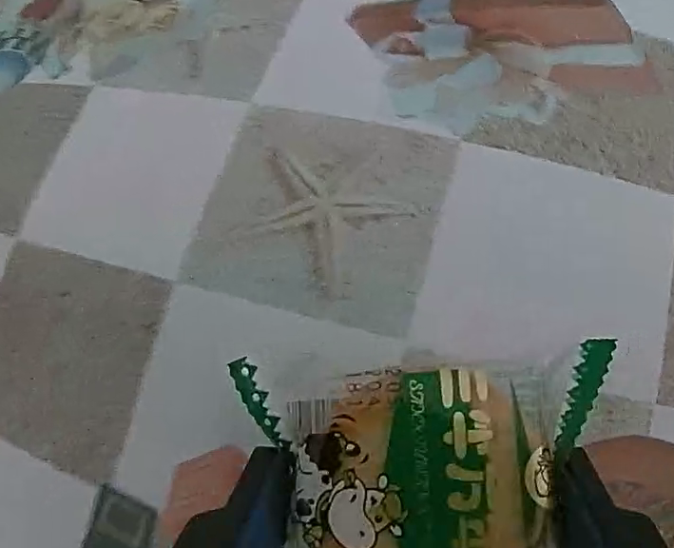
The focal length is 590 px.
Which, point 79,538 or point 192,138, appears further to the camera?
point 192,138

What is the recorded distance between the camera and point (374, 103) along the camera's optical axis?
174 millimetres

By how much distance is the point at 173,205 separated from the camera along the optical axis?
17.1 centimetres

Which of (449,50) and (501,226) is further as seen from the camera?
(449,50)

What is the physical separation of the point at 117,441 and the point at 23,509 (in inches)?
1.60

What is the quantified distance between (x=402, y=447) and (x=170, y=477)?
0.237 ft

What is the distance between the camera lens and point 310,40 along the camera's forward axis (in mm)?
187

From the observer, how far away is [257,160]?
172 millimetres

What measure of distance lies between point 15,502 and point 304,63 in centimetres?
16.4

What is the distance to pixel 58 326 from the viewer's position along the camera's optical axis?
16.4 cm

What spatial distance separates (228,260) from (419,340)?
58mm

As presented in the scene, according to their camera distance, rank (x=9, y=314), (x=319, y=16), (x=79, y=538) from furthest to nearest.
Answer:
(x=319, y=16) → (x=9, y=314) → (x=79, y=538)

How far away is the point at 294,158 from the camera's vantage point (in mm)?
171

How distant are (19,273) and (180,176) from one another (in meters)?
0.063

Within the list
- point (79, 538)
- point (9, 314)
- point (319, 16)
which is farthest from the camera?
point (319, 16)

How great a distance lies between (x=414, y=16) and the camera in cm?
18.5

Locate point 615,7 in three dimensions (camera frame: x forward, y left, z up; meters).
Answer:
(0.176, -0.096, 0.098)

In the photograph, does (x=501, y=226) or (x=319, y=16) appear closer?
(x=501, y=226)

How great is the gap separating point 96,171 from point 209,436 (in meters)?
0.096

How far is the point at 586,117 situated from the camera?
6.36 inches

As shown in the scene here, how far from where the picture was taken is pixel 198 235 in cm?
16.6

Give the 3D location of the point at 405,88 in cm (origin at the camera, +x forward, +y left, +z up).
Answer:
(17.4, -2.0, 5.8)

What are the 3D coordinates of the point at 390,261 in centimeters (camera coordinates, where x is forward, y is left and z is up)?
(15.4, -1.4, 0.3)
